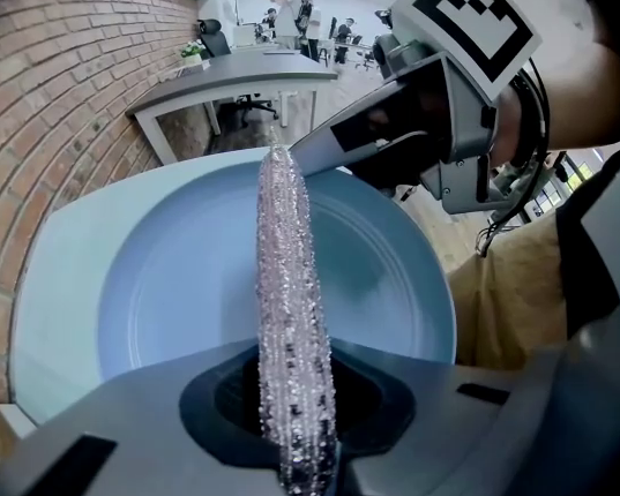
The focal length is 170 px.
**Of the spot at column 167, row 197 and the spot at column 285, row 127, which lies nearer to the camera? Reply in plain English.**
In the comparison between the spot at column 167, row 197 and the spot at column 285, row 127, the closer to the camera is the spot at column 167, row 197.

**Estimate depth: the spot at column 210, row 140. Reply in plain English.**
The distance between the lens and the spot at column 210, row 140 is 141.0 centimetres.

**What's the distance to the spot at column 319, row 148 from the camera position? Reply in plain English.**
The estimated depth of the spot at column 319, row 148 from the camera is 11.0 centimetres.

